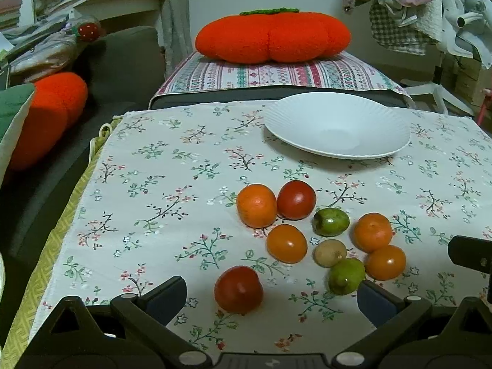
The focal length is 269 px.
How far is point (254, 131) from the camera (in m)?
0.41
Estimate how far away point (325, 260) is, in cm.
22.5
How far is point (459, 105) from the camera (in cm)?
120.4
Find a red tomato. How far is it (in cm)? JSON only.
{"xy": [238, 289], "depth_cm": 19.2}
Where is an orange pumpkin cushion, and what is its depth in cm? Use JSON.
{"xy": [272, 35], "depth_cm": 43.3}
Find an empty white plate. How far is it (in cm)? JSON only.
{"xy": [336, 124], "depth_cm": 40.6}
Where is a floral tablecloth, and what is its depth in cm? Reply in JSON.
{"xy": [154, 195], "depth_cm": 30.5}
